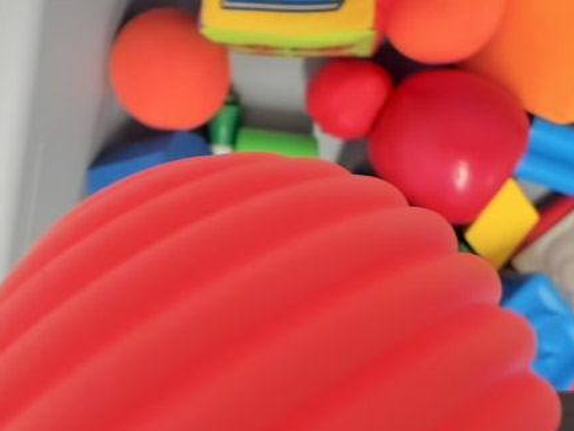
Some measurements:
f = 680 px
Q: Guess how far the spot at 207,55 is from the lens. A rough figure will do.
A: ~33 centimetres.
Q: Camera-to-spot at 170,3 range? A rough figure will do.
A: ~36 centimetres.
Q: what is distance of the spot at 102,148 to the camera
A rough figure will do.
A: ~37 centimetres.
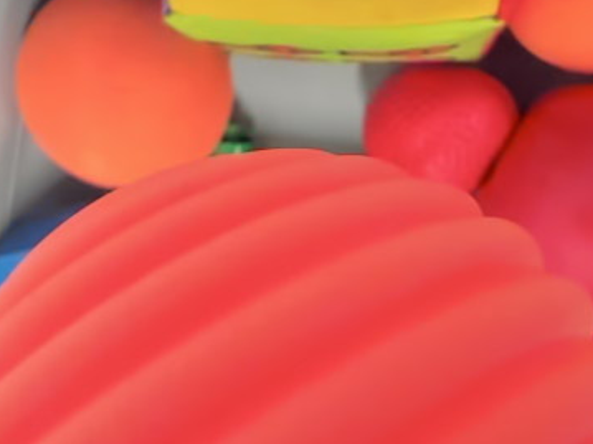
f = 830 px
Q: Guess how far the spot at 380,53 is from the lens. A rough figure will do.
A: ~21 centimetres.
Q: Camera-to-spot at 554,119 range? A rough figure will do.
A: ~23 centimetres.
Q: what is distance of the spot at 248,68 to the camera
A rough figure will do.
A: ~28 centimetres.
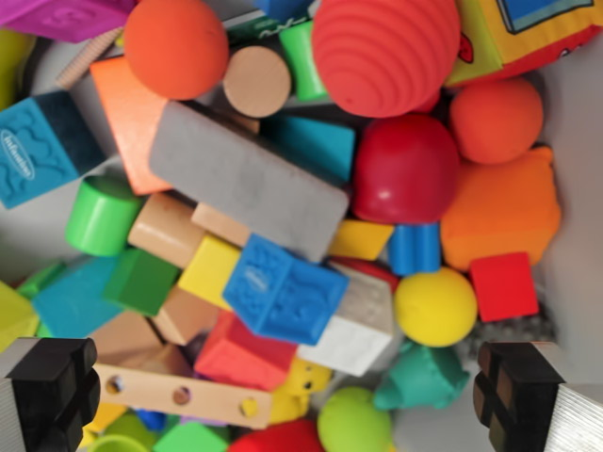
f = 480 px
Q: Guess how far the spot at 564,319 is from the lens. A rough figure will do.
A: ~36 centimetres.
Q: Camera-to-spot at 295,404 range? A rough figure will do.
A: ~41 centimetres.
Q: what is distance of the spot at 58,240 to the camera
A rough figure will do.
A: ~37 centimetres.
